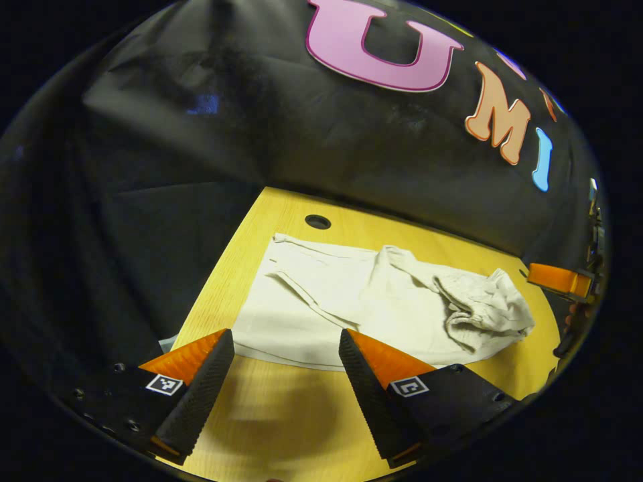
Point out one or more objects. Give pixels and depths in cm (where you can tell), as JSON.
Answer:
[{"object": "trousers", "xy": [356, 304], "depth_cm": 25.0}, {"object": "table", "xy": [276, 415]}]

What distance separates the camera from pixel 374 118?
0.351 metres

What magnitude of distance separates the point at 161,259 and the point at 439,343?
1.813 ft

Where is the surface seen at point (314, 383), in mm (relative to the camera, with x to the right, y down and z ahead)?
(-1, 150, 158)

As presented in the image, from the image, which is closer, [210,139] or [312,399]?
[312,399]

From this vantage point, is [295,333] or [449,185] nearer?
[295,333]

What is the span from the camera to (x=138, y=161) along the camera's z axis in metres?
0.285

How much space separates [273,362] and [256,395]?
42 millimetres

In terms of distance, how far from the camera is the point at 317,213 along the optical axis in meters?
0.445

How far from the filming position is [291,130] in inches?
14.60

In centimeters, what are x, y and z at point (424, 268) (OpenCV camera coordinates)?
(18.6, 5.3, 35.2)

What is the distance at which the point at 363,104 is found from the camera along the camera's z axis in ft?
1.087

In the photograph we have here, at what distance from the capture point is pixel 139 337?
33.6 cm

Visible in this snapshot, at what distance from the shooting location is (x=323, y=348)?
188 mm

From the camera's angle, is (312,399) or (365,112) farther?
(365,112)

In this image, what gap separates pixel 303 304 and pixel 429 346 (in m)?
0.167

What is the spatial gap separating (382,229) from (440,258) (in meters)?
0.156

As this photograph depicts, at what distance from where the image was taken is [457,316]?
0.247 metres
